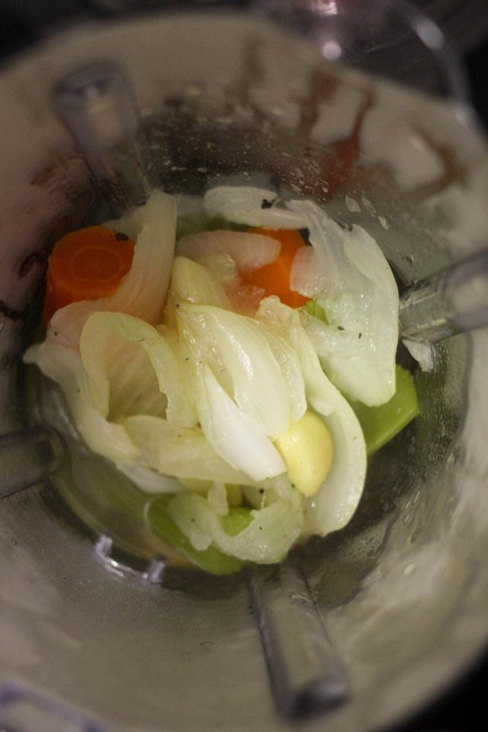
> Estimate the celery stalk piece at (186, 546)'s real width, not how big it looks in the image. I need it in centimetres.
1.8 cm.
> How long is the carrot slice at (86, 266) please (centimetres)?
2.7 cm.
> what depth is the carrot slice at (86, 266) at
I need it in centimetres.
25.5 cm.
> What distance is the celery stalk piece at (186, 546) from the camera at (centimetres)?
26.5 cm.
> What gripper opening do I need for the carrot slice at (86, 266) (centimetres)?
1.9 cm.
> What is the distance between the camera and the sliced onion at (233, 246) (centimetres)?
26.4 cm.
